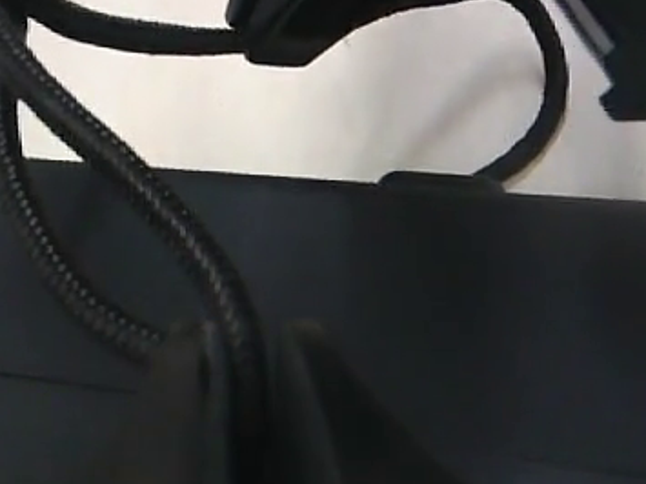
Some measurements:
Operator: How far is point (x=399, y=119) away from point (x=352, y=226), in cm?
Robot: 9.4 cm
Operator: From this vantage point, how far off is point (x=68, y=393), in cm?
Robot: 19.2 cm
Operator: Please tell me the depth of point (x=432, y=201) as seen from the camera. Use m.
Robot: 0.206 m
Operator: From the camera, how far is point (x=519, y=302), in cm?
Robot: 19.1 cm
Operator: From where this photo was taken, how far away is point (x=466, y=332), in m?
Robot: 0.189 m
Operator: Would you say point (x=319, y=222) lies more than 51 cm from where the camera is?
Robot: no
